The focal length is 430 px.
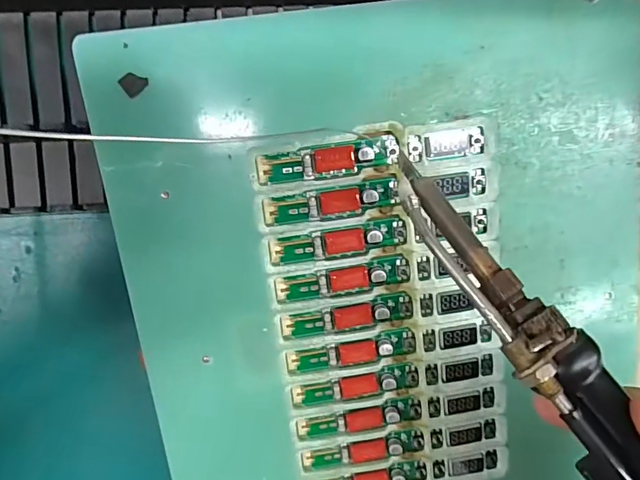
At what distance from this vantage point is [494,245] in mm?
184

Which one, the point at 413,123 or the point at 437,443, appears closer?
the point at 413,123

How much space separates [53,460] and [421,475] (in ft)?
0.630

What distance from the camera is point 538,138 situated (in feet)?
0.573

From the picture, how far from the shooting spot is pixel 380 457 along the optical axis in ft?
0.657

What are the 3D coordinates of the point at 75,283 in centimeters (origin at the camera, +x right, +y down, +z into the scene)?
(-12.5, 2.2, 22.0)

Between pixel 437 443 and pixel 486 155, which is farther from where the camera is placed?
pixel 437 443

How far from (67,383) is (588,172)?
0.882 ft

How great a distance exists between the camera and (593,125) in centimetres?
17.6

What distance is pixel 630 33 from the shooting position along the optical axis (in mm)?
169

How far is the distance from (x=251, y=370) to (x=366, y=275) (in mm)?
64

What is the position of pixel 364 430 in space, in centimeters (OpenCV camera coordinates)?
(2.0, 8.8, 19.8)

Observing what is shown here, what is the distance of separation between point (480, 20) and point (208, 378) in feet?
0.589

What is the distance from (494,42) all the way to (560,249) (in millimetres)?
90

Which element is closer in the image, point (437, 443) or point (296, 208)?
point (296, 208)

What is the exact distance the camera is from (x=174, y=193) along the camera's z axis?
0.167 m

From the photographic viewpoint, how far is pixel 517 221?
182 mm

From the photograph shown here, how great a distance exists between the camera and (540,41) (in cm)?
16.6

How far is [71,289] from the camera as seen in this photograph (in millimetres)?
221

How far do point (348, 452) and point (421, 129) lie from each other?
147 mm

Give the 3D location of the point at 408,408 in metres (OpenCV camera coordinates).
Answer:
(0.041, 0.078, 0.199)
